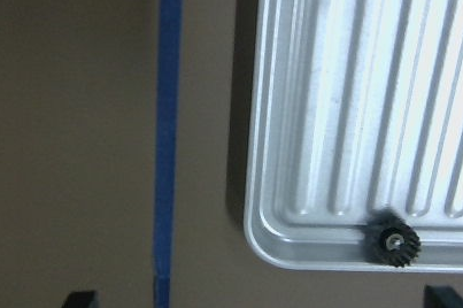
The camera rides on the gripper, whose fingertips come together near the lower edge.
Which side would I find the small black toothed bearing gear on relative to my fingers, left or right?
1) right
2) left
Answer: 1)
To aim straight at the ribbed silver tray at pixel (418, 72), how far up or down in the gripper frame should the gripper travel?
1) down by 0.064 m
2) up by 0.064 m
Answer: 2)
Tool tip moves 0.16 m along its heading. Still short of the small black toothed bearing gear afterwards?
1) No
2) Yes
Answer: 1)
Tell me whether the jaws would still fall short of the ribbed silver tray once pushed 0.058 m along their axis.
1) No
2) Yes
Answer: 2)
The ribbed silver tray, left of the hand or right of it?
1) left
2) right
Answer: 2)
